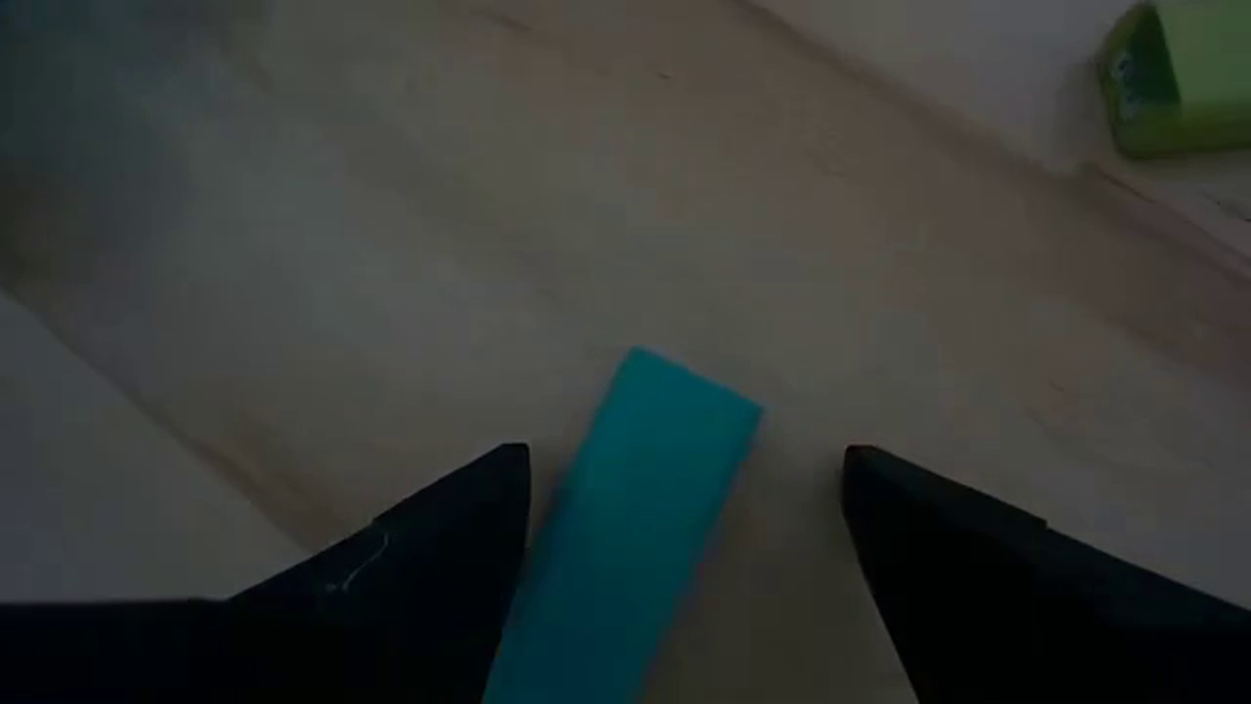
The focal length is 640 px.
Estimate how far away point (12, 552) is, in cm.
12.2
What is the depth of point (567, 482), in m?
0.104
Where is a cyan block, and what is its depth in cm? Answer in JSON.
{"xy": [626, 519], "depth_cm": 10.0}
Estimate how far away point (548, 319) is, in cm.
12.0
